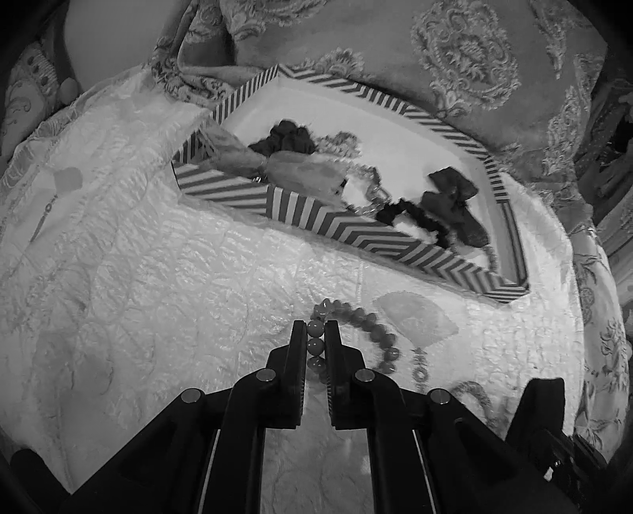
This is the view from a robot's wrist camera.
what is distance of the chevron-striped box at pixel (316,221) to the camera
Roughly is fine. 16cm
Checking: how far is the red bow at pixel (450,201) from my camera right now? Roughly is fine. 21cm
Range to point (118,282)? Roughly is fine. 12cm
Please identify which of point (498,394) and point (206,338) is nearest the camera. point (206,338)
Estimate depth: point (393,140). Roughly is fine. 26cm
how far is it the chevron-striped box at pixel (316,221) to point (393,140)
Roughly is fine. 18cm
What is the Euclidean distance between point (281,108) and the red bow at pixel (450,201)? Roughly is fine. 21cm
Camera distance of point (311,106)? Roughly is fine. 25cm
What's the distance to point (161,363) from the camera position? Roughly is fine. 11cm
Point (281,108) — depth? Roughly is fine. 24cm
